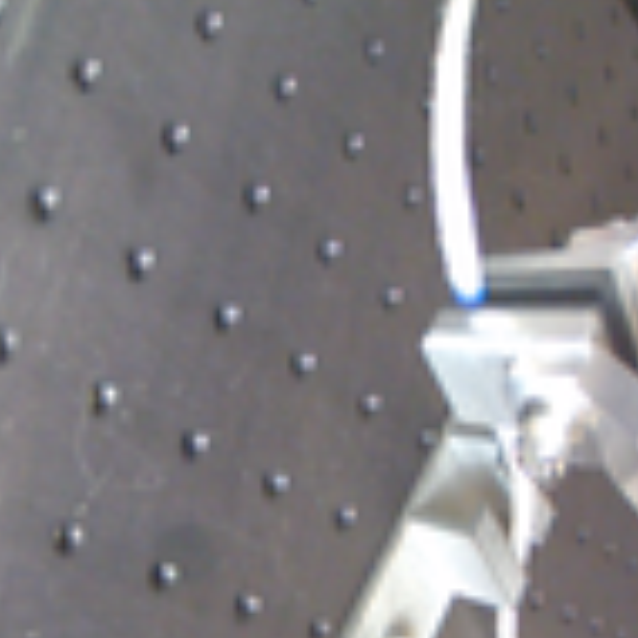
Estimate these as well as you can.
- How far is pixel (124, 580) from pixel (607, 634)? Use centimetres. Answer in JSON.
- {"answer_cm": 22.3}
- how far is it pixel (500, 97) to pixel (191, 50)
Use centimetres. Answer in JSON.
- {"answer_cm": 12.0}
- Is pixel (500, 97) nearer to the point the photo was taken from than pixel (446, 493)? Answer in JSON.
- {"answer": false}
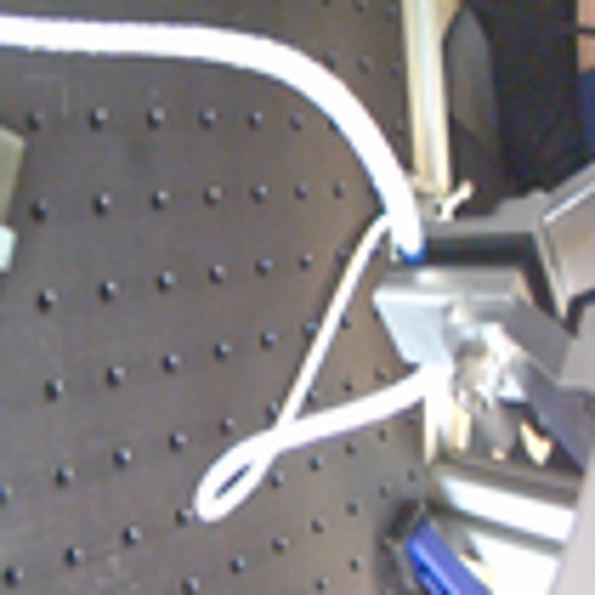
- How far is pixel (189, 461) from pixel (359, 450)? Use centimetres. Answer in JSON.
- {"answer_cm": 10.5}
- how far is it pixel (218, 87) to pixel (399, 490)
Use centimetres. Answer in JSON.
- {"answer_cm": 19.8}
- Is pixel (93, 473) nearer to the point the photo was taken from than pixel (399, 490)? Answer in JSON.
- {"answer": true}
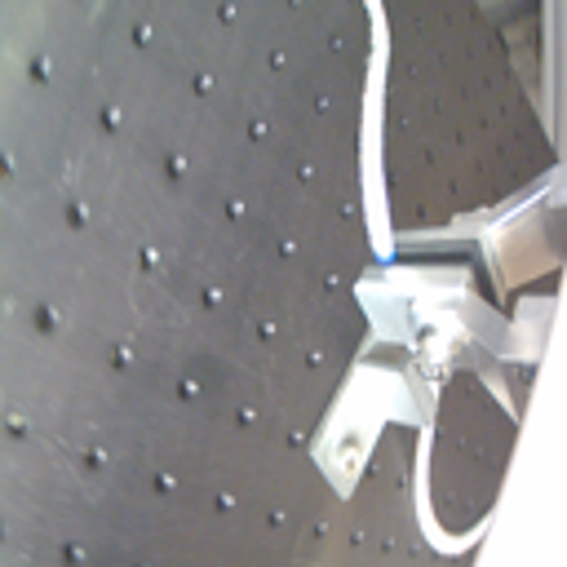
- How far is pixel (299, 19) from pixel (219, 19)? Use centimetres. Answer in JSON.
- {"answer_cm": 3.8}
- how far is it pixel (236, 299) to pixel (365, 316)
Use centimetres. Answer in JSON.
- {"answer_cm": 6.6}
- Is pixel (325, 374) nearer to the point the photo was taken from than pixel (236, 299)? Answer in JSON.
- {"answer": false}
